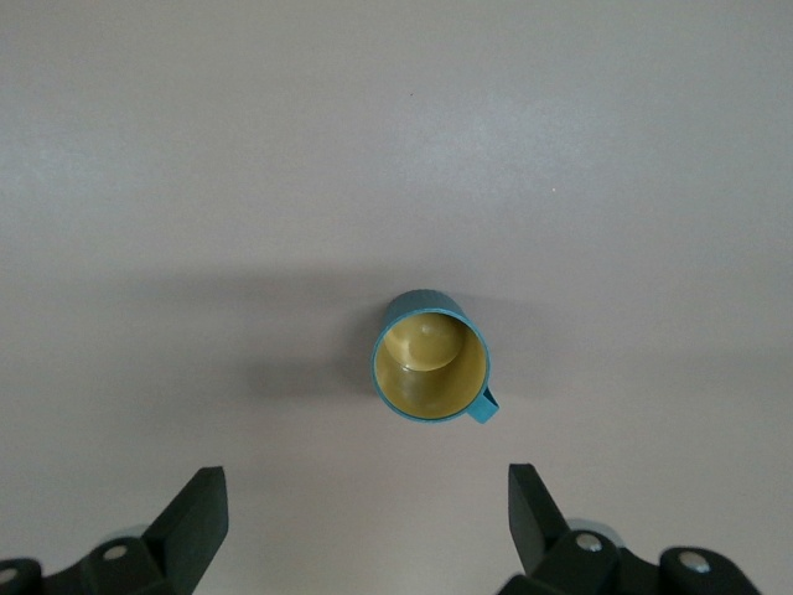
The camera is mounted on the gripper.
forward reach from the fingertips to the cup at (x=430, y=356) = 0.26 m
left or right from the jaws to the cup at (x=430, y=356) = right
